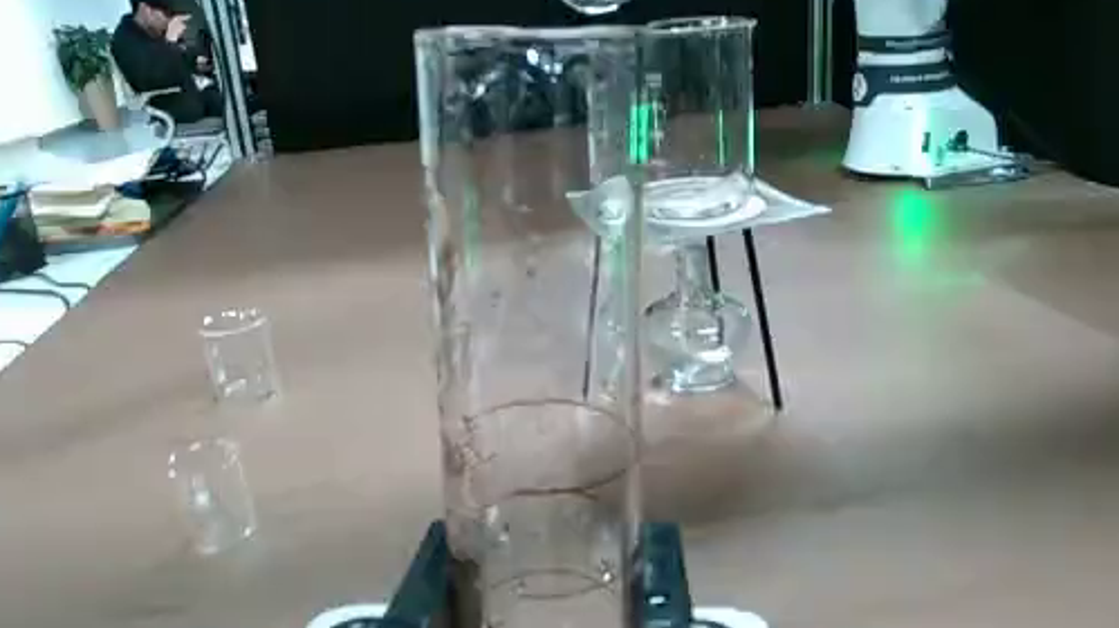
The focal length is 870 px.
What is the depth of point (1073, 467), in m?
0.487
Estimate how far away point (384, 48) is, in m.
1.617
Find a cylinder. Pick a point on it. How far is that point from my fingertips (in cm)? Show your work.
Where the fingertips would meet: at (556, 566), depth ≈ 15.6 cm
Cylinder: at (525, 108), depth ≈ 10.8 cm
Forward = object depth − fingertip depth = 10.8 − 15.6 = -4.8 cm
Right of the fingertips ≈ -0.1 cm
Down from the fingertips ≈ -7.2 cm
Straight-line distance = √(forward² + right² + down²) = √((-4.8)² + (-0.1)² + (-7.2)²) = 8.7 cm
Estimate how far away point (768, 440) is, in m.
0.540
